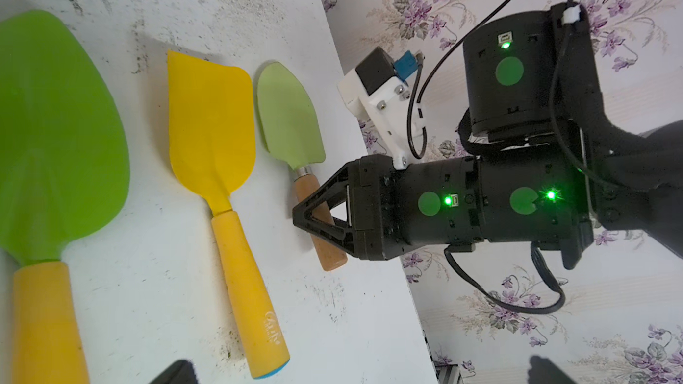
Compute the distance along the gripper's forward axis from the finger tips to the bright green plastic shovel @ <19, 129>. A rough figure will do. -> approximately 8 centimetres
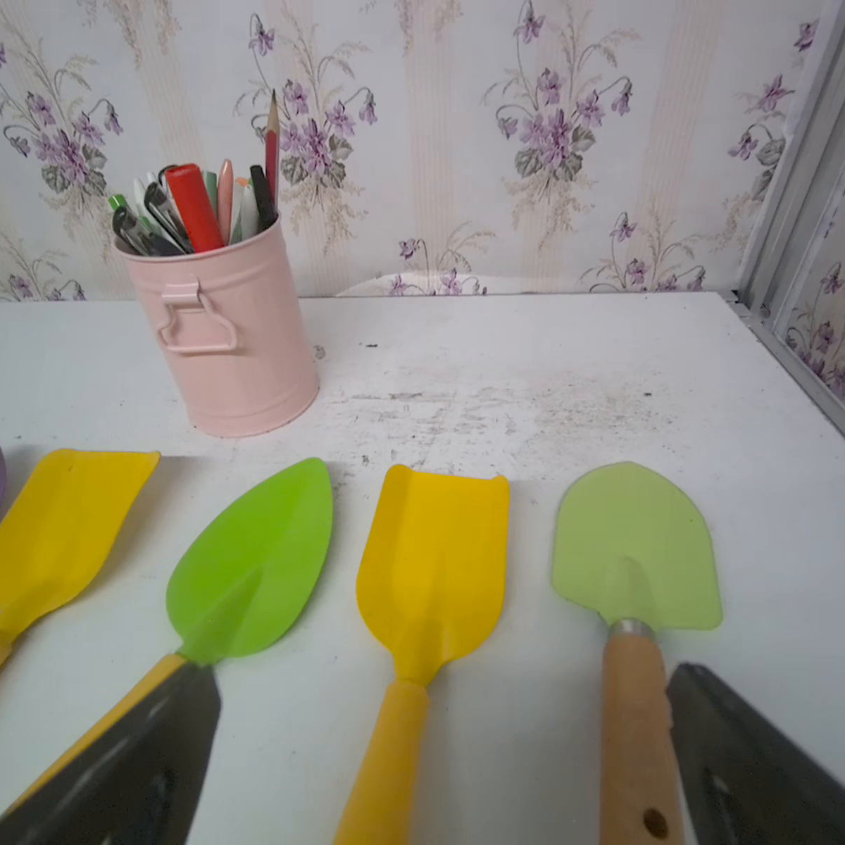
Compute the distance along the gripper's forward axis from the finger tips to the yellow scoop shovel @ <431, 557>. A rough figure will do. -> approximately 11 centimetres
